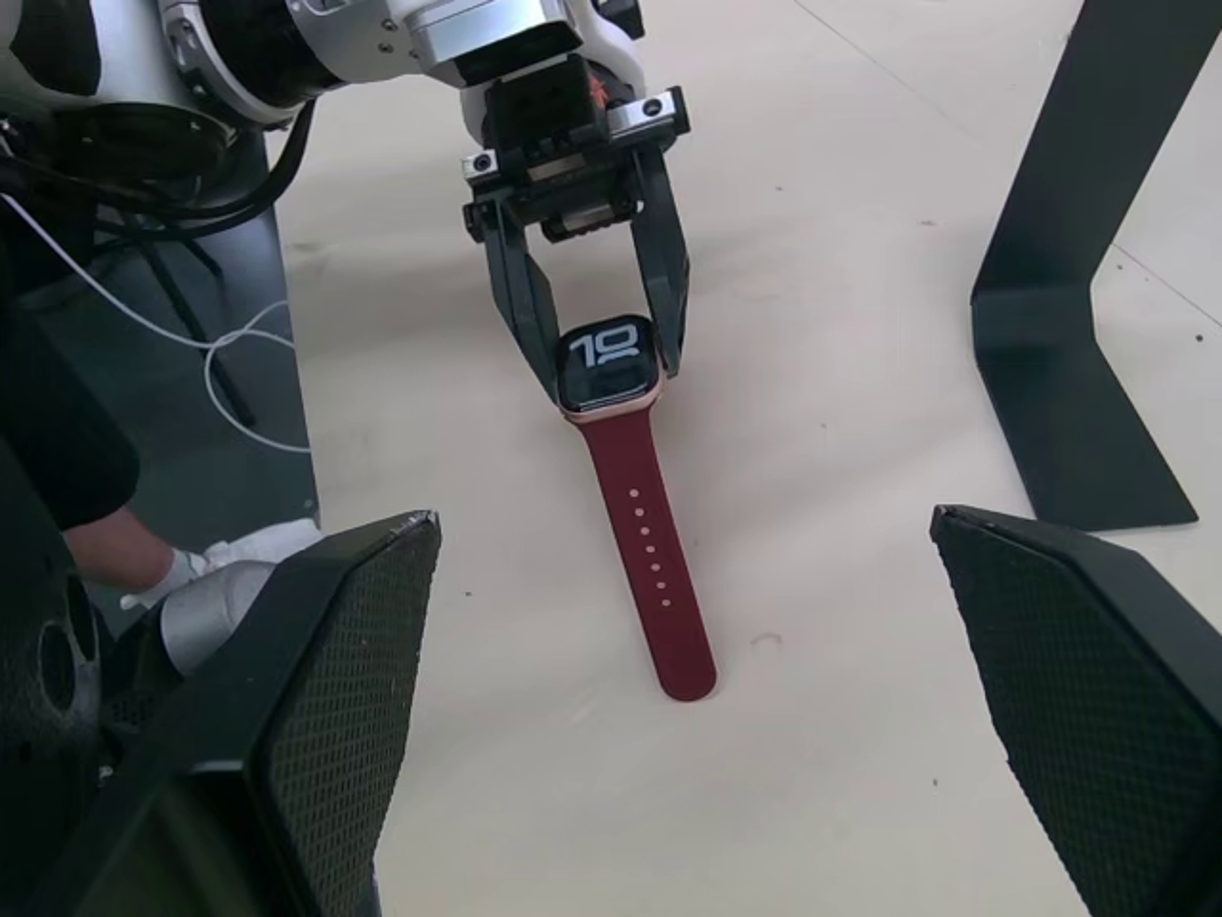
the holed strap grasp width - 0.019 m
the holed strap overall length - 0.096 m
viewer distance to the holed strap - 0.239 m
